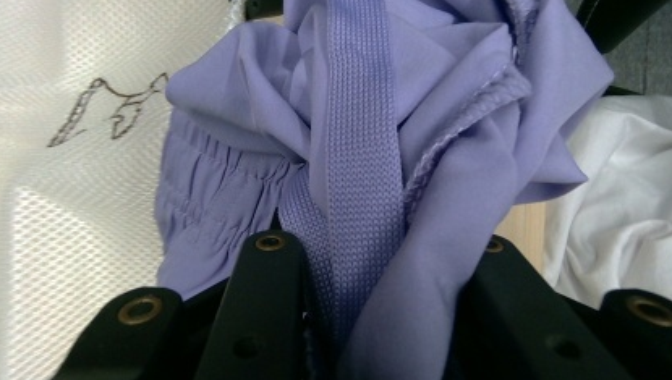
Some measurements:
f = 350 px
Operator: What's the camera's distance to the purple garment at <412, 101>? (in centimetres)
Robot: 8 cm.
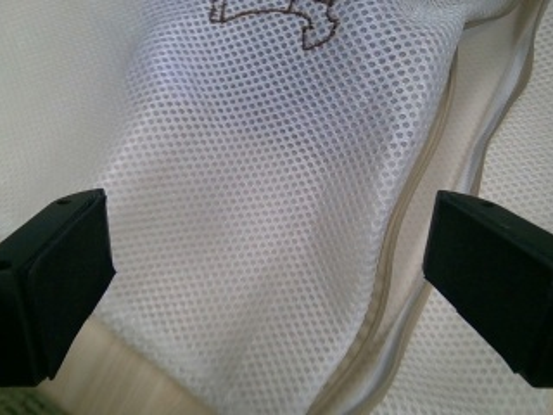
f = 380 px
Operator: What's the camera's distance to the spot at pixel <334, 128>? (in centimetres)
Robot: 19 cm.
